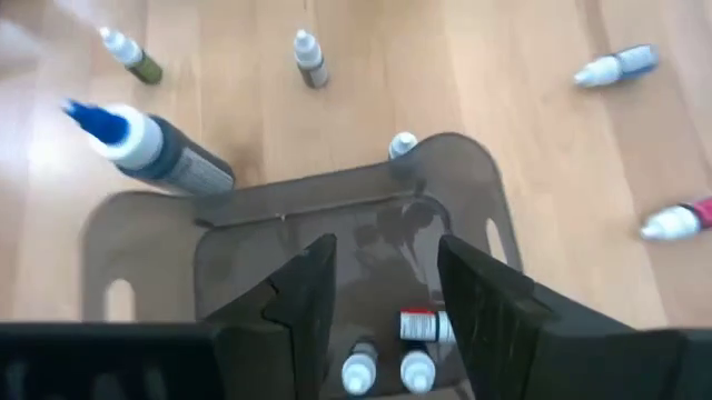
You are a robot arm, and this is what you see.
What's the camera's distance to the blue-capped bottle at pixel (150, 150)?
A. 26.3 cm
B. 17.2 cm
B
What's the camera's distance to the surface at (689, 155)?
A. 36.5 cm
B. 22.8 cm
B
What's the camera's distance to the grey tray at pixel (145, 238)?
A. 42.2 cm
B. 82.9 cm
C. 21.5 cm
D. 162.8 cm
C
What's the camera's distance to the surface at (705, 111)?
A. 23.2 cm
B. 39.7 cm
A
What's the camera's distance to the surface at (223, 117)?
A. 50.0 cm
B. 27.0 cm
B
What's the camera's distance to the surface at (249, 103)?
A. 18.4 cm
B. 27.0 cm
B
